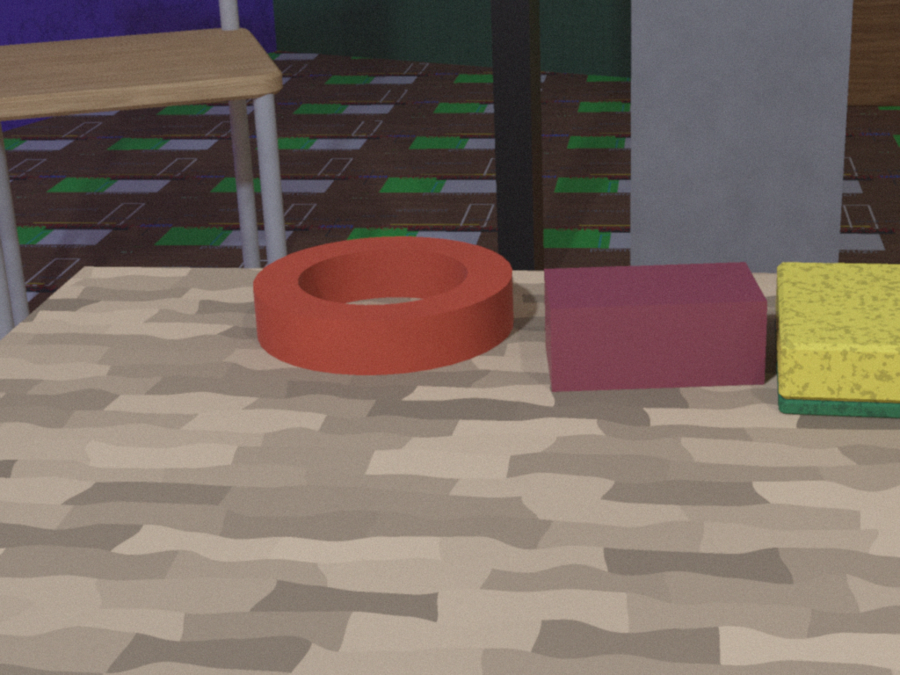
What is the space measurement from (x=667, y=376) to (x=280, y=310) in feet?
0.54

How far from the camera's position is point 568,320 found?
594 mm

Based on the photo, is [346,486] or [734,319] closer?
[346,486]

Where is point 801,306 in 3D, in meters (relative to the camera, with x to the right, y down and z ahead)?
(0.140, -0.012, 0.602)

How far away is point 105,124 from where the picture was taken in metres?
3.85

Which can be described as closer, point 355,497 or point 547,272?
point 355,497

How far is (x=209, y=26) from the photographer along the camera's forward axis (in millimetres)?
4440

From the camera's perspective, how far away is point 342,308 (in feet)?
2.09

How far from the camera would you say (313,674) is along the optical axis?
0.42 metres

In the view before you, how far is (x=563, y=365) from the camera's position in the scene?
601 mm

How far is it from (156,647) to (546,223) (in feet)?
8.18

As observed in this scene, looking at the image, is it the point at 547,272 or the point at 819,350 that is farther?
the point at 547,272

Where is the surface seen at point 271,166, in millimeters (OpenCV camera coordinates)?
(-244, -233, 2060)

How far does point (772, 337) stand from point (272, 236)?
1502 mm

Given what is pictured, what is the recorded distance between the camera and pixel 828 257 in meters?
1.87

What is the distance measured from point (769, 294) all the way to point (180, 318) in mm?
274

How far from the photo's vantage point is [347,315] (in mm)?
628
